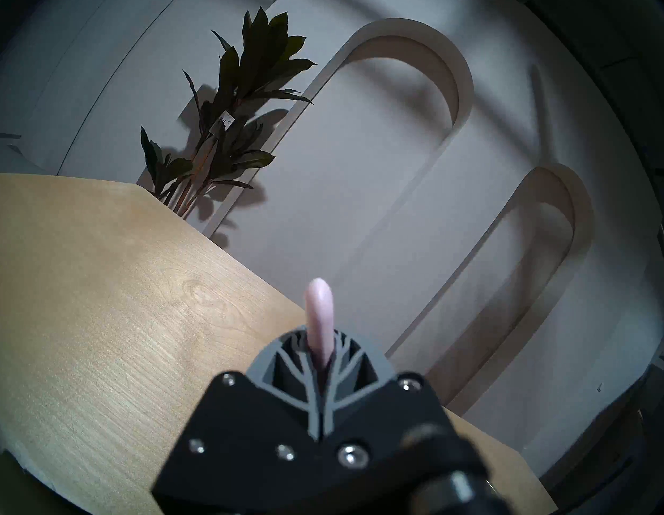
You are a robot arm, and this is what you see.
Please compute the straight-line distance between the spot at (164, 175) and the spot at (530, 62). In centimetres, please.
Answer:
About 236.5 centimetres
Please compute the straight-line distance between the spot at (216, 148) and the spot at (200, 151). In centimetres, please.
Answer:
About 12.3 centimetres
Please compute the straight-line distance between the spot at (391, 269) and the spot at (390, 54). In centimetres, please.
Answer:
About 143.9 centimetres
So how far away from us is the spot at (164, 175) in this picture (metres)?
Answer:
About 1.162 metres
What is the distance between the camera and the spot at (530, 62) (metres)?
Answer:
About 1.384 metres
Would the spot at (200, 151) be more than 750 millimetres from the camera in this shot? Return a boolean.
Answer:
True
